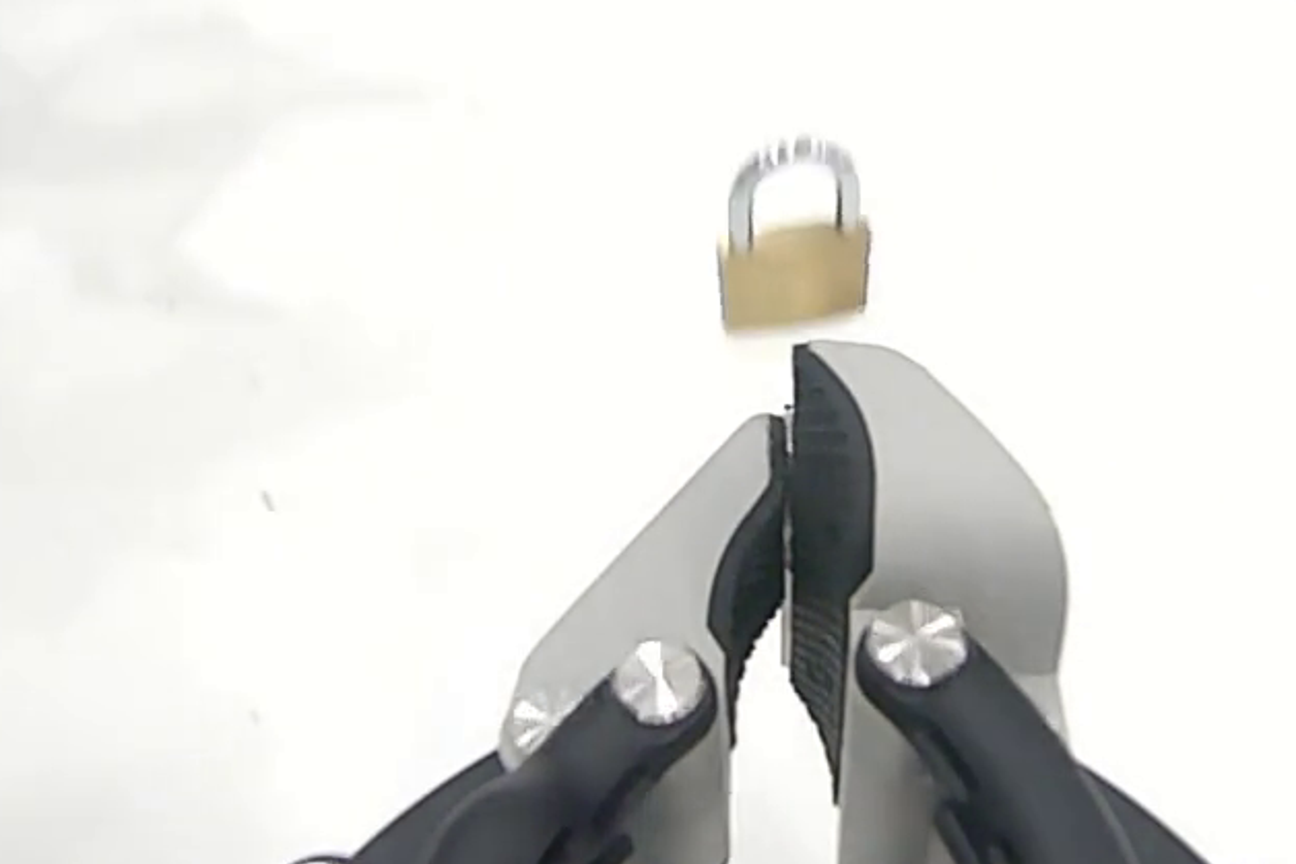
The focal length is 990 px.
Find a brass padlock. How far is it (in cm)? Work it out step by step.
Pixel: (787, 277)
Edge pixels: (727, 237), (867, 229)
Apparent size = sqrt((867 - 727)**2 + (237 - 229)**2) = 140 px
Actual size ~ 4.0 cm
Distance from the camera = focal length * actual size / apparent size = 990 * 4.0 / 140 = 28.3 cm
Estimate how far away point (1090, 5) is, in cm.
41.1
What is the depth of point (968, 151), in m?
0.351
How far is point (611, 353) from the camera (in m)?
0.296
